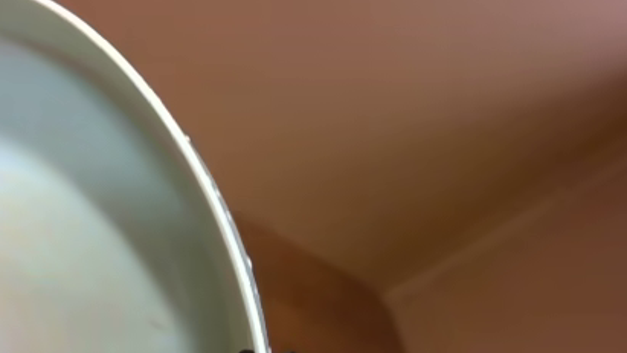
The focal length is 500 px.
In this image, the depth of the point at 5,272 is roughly 12.2 cm.
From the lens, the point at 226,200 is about 70.5 cm away.
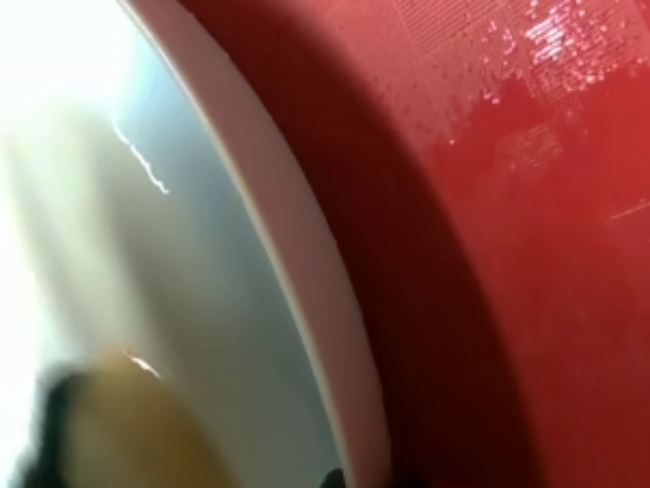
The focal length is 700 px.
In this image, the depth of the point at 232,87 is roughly 9.8 cm.
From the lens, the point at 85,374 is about 14.1 cm away.
